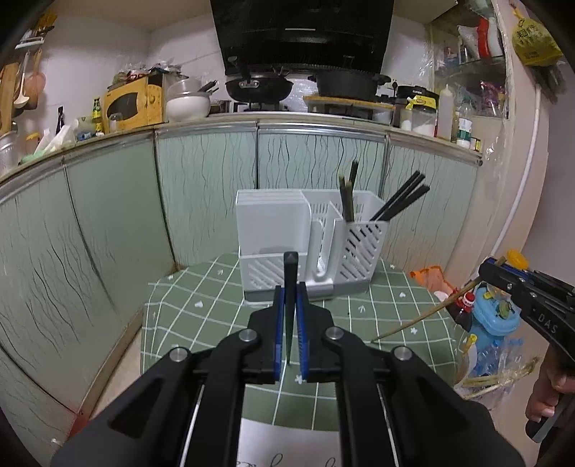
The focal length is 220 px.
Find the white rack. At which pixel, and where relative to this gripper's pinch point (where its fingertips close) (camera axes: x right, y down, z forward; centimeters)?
[309,248], offset (3.6, -2.1, 24.7)

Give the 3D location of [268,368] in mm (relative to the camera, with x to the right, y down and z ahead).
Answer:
(-7, 41, 63)

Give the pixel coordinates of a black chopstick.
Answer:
(290,284)

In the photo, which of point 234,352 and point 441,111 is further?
point 441,111

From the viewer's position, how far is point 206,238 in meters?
1.043

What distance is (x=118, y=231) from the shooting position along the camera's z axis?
0.688m

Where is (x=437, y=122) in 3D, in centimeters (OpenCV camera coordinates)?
(64.0, -50.7, 69.2)

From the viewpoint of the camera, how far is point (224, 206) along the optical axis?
940 mm

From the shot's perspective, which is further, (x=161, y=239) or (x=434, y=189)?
(x=161, y=239)

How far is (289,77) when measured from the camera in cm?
112.0

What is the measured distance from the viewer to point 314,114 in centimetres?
74.0

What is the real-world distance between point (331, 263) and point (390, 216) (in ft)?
0.449

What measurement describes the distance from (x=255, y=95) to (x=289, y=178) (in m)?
0.494

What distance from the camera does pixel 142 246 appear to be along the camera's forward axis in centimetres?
86.0

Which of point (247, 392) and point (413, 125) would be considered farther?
point (413, 125)

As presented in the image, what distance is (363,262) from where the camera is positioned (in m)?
0.408

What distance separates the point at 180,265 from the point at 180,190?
0.467m

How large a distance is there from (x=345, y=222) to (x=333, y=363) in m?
0.307

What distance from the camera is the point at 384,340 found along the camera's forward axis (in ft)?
1.190
